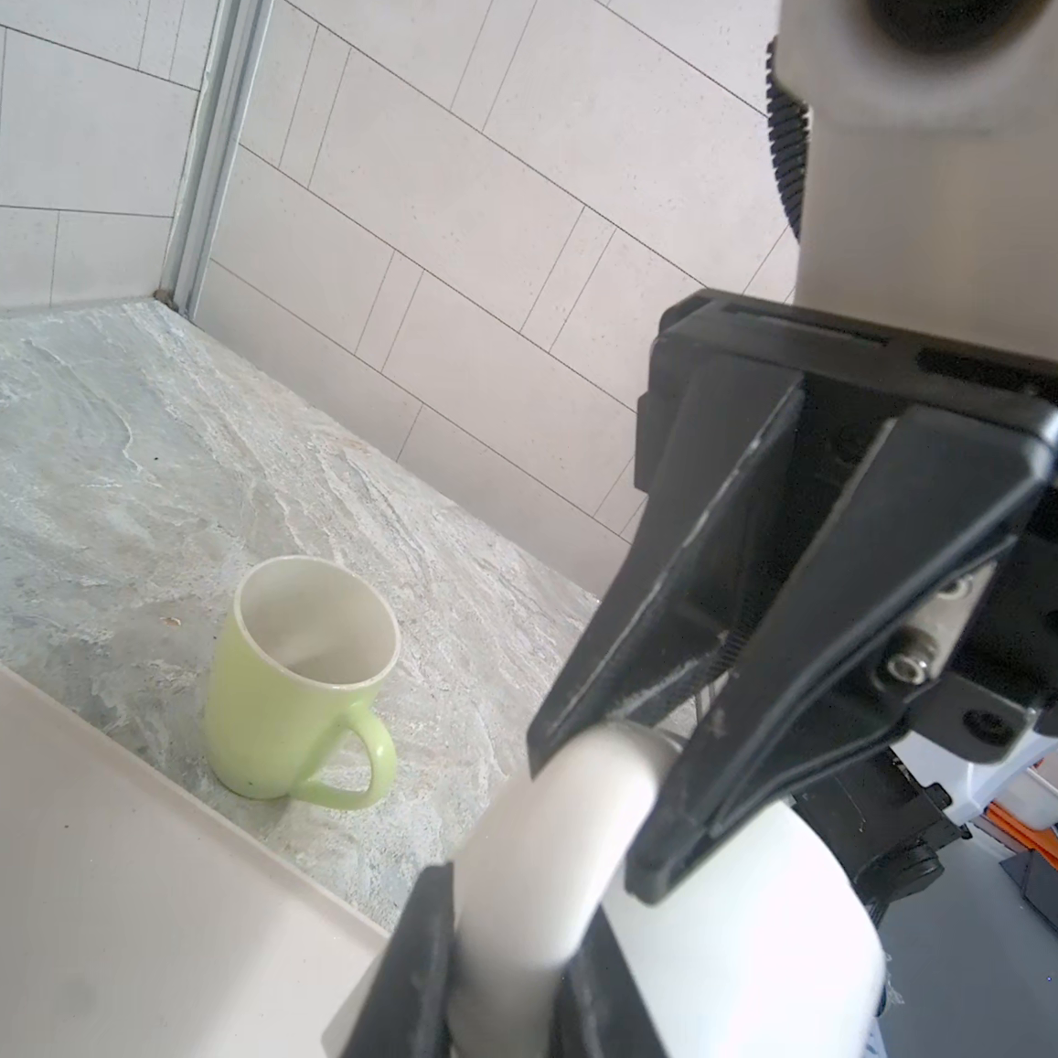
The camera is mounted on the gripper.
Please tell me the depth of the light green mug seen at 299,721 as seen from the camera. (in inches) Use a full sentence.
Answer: The distance between the lens and the light green mug seen at 299,721 is 11.1 inches.
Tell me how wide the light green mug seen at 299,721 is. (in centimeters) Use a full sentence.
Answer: The physical width of the light green mug seen at 299,721 comes out to 7.8 centimeters.
